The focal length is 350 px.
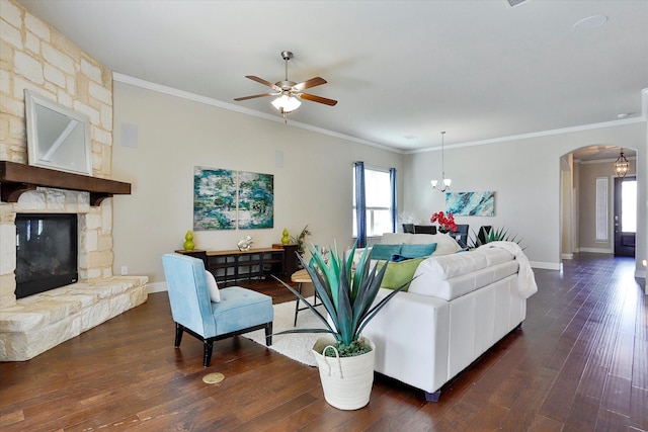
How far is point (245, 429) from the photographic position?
1.91m

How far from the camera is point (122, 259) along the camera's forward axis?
4.66 m

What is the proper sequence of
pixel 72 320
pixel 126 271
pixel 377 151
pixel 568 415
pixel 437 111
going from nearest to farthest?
1. pixel 568 415
2. pixel 72 320
3. pixel 126 271
4. pixel 437 111
5. pixel 377 151

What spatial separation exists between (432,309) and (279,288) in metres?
3.57

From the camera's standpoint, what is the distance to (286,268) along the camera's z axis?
618 cm

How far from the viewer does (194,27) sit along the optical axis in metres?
3.40

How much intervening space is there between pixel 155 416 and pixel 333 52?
144 inches

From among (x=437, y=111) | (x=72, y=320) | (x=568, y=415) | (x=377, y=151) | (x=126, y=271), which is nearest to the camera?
(x=568, y=415)

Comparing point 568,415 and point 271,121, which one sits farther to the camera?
point 271,121

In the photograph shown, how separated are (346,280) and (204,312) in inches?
49.0

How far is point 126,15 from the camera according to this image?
3230 mm

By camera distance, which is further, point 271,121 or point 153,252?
point 271,121

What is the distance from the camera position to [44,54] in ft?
11.4

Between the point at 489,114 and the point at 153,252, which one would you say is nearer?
the point at 153,252

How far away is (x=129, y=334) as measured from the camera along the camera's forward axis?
334cm

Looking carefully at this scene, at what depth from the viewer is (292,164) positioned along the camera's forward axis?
6.74 metres

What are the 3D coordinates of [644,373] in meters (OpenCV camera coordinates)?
(2.37, 1.17, 2.59)

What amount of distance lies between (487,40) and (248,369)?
12.6 feet

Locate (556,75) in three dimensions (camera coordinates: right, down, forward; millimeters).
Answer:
(2951, -1787, 4441)

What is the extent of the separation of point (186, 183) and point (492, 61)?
443 centimetres

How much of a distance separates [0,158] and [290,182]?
4.27 m

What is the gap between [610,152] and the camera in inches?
362

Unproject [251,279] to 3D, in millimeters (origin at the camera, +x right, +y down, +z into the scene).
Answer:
(-1243, 1095, 6004)
